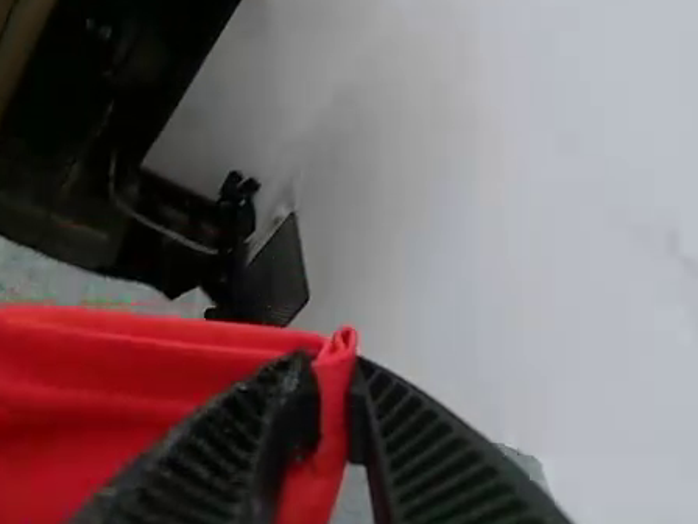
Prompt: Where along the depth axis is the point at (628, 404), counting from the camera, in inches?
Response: 23.6 inches

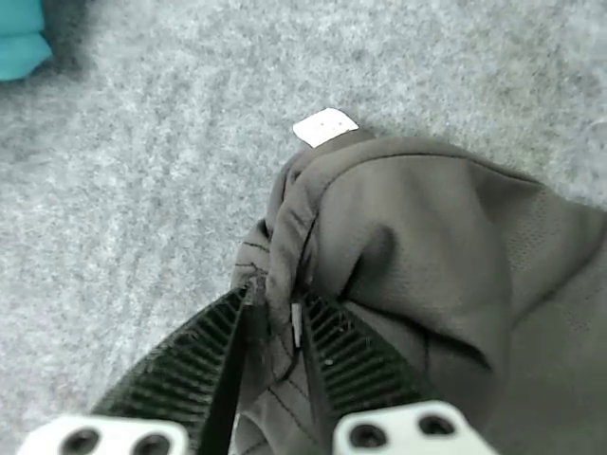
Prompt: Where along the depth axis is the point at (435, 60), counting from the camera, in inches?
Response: 5.4 inches

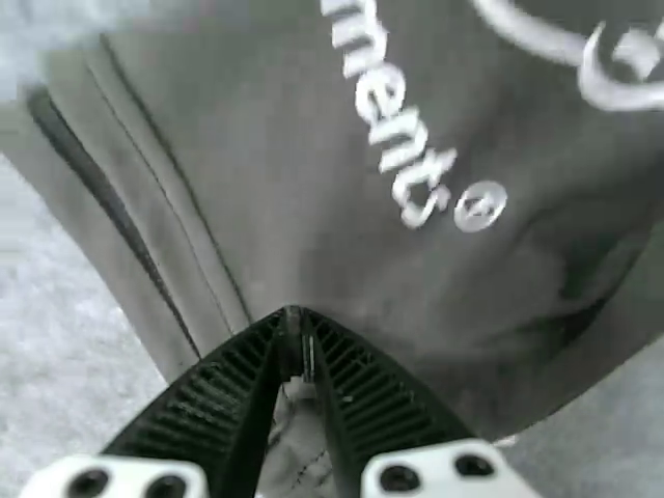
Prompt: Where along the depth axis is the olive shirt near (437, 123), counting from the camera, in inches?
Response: 5.1 inches

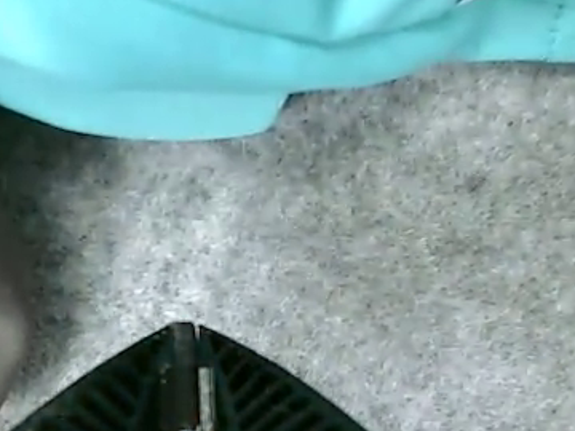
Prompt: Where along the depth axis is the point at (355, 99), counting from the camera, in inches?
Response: 5.7 inches

